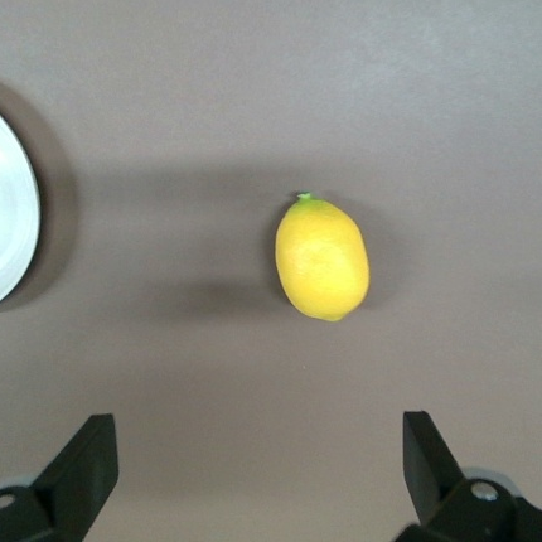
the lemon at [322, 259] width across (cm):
6.1
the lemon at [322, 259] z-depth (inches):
12.4
